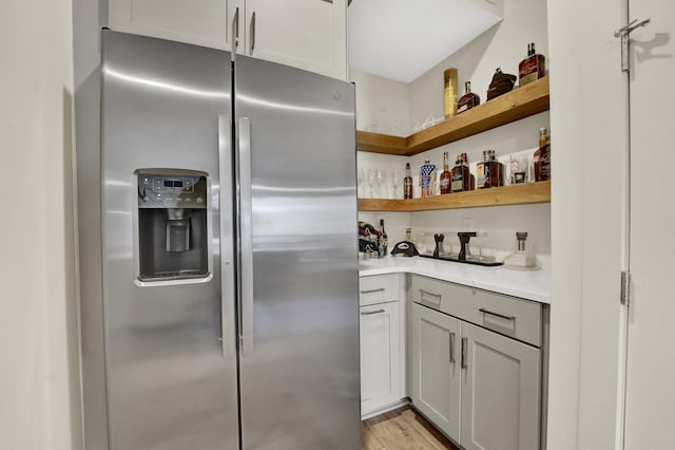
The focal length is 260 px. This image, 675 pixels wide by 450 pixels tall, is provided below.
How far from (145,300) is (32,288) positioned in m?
0.27

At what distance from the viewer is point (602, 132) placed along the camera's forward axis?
694 mm

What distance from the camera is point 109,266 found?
78 centimetres

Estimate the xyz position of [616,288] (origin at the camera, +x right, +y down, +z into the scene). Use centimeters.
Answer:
(72, 16, 68)

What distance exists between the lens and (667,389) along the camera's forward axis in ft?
2.00

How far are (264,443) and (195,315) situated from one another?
1.80 ft

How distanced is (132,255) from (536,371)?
144 centimetres

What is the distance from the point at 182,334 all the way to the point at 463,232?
170 centimetres

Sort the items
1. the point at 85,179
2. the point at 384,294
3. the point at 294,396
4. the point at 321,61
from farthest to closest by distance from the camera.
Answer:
the point at 384,294 > the point at 321,61 > the point at 294,396 > the point at 85,179

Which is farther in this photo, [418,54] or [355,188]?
[418,54]

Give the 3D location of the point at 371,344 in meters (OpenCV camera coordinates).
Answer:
(0.20, 0.70, 1.53)

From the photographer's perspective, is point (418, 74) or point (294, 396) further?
point (418, 74)

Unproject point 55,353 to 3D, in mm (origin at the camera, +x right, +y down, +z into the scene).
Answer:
(-750, 340, 696)

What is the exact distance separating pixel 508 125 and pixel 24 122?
2.08 metres

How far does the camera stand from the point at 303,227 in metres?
1.04

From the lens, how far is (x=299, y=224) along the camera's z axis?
1032 mm

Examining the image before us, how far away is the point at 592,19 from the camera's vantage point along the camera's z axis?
72cm

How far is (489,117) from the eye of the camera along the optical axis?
1.53m

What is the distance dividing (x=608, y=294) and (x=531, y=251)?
94cm

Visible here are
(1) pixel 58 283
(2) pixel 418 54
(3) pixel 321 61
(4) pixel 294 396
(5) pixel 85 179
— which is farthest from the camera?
(2) pixel 418 54

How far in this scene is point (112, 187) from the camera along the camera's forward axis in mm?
783

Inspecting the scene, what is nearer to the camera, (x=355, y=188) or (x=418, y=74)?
(x=355, y=188)

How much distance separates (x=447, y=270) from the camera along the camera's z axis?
1.47m
